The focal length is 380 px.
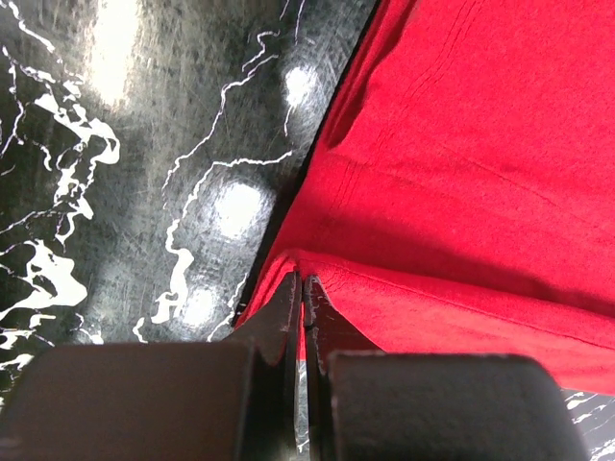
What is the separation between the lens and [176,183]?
0.156m

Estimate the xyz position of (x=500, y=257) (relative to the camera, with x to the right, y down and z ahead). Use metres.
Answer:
(0.108, 0.013, 0.210)

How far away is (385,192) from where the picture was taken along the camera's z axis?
172 millimetres

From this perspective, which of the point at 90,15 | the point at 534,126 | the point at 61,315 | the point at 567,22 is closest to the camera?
the point at 90,15

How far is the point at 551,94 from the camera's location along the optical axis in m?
0.159

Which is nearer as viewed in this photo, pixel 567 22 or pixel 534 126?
pixel 567 22

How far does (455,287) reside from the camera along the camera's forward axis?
0.203 m

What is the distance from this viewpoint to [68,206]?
0.506 ft

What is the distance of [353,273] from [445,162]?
0.065 meters

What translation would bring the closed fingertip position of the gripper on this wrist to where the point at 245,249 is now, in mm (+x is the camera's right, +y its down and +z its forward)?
(-29, -12, 33)

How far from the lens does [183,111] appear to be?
0.460 ft

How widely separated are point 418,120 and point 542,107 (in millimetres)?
58

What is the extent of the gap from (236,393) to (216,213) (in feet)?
0.461

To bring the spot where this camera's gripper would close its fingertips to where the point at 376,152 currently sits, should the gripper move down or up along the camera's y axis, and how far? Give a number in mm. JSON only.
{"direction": "up", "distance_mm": 53}

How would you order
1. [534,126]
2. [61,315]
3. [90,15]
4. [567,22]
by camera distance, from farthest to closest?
[61,315] > [534,126] > [567,22] > [90,15]

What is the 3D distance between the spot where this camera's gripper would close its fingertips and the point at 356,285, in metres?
0.039

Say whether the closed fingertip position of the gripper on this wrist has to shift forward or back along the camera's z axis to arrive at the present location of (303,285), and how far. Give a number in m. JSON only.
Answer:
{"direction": "back", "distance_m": 0.021}

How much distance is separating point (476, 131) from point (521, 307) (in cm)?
11.5

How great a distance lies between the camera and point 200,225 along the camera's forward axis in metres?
0.170

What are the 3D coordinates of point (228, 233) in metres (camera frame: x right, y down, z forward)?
(-0.038, 0.000, 0.175)

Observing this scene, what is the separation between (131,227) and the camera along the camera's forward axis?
0.540 ft

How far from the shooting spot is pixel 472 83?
0.149 meters

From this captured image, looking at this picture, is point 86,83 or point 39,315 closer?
point 86,83

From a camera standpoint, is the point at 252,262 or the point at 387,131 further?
the point at 252,262

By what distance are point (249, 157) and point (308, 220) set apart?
40 millimetres

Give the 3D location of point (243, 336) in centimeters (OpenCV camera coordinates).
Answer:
(-1.4, 2.3, 8.2)

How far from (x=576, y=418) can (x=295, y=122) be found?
42.8 centimetres
